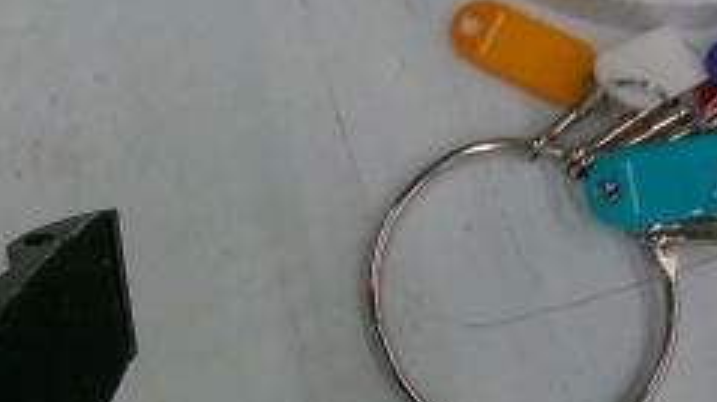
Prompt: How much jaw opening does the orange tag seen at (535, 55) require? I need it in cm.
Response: approx. 2.1 centimetres

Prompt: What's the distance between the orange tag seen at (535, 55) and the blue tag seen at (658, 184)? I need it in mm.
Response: approx. 51 millimetres

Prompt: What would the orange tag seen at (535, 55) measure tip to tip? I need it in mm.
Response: approx. 45 millimetres

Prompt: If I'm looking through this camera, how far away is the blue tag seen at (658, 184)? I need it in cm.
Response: approx. 17.4 centimetres

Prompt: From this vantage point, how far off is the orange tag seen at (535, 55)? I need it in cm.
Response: approx. 19.3 centimetres

